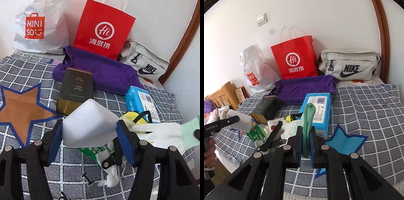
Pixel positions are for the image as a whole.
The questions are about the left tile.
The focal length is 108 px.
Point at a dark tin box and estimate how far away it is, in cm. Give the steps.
Pixel: (74, 89)
Edge pixels: (59, 89), (93, 97)
Apparent size = sqrt((93 - 59)^2 + (97 - 89)^2) = 35 px
Actual size: about 7.7 cm
Distance from the camera = focal length * actual size / apparent size = 108 * 7.7 / 35 = 23.8 cm
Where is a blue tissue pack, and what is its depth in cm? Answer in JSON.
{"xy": [142, 102], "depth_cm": 30.1}
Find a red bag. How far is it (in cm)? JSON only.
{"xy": [102, 30], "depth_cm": 40.4}
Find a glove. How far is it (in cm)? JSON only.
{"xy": [158, 133], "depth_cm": 16.9}
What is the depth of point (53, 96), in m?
0.277
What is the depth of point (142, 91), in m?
0.342
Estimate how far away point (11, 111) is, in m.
0.204
